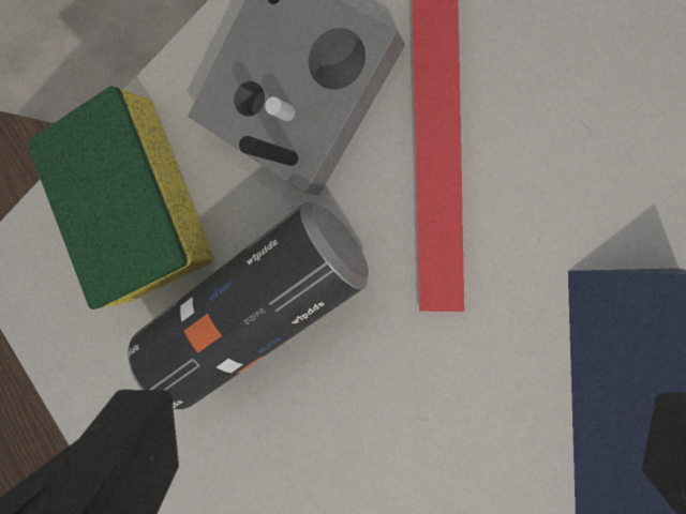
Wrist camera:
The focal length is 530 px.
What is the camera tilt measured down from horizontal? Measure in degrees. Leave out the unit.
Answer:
72
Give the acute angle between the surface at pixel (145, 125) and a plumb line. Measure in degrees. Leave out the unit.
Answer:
0
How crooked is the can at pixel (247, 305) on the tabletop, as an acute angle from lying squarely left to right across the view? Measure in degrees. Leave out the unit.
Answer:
35
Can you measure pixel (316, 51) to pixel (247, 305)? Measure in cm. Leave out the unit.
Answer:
13.9
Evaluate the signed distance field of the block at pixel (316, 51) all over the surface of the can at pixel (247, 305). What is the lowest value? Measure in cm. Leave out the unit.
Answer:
0.7
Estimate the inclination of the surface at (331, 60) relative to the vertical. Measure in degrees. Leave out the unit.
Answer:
90
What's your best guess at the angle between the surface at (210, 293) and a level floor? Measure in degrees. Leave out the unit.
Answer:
32
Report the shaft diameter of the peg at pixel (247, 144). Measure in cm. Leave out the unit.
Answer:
0.8
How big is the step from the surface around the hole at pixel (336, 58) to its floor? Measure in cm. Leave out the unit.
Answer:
1.9
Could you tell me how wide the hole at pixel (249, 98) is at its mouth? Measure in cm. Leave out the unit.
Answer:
1.9
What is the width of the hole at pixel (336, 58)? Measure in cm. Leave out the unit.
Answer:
3.1
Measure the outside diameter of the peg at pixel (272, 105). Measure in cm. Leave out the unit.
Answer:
0.9
